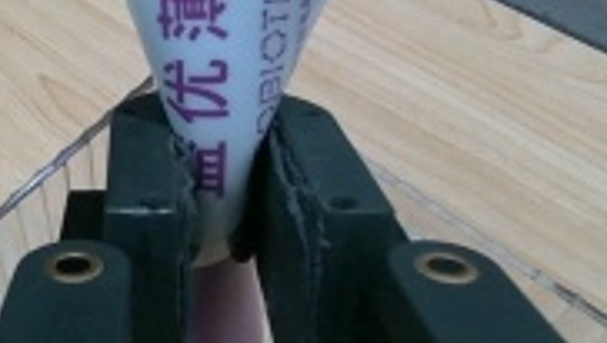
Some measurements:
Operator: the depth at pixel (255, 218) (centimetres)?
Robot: ~9.7 cm
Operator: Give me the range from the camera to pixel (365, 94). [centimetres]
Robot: ~31.5 cm
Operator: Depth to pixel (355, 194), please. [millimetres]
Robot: ~81 mm
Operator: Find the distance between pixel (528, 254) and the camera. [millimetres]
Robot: ~280 mm
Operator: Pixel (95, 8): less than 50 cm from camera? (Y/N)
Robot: Y
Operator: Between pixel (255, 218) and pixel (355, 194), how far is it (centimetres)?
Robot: ~2.0 cm
